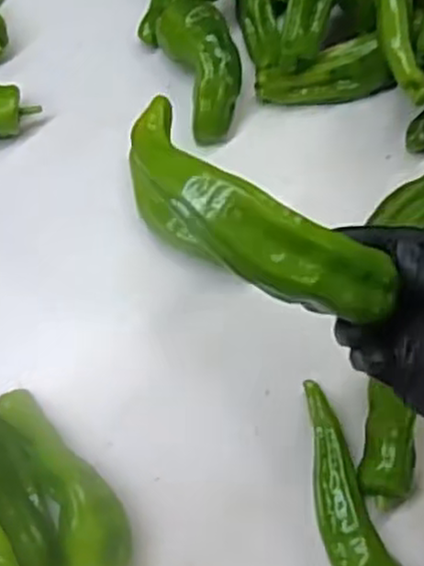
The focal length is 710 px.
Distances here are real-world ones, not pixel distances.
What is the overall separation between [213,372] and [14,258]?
17.0cm

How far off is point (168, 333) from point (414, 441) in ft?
0.570

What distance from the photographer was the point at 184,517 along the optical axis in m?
0.455

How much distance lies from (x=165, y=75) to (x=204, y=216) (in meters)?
0.270

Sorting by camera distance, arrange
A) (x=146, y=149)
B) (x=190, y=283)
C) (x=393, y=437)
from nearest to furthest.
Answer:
(x=146, y=149), (x=393, y=437), (x=190, y=283)

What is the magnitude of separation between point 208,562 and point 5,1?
0.460 m

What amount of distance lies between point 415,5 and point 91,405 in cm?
35.4

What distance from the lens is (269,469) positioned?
47.8cm

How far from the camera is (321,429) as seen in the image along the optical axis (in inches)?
18.29

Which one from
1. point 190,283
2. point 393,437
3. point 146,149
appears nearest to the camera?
point 146,149

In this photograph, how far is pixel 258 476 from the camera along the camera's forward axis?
1.557ft

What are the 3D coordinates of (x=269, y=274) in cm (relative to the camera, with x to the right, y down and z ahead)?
(2.5, -0.3, 32.7)

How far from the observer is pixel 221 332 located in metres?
0.500

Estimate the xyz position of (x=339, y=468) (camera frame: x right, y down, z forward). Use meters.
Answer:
(0.079, 0.117, 0.456)

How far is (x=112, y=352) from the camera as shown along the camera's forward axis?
495 millimetres

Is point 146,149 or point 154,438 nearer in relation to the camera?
point 146,149

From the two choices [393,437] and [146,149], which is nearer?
[146,149]

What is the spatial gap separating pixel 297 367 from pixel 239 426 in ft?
0.193

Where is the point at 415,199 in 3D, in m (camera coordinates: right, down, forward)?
(0.135, -0.054, 0.518)

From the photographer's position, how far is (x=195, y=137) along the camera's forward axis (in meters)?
0.542

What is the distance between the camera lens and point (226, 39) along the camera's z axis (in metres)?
0.532

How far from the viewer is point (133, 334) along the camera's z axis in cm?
50.0

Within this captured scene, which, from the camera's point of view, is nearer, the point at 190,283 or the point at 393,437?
the point at 393,437
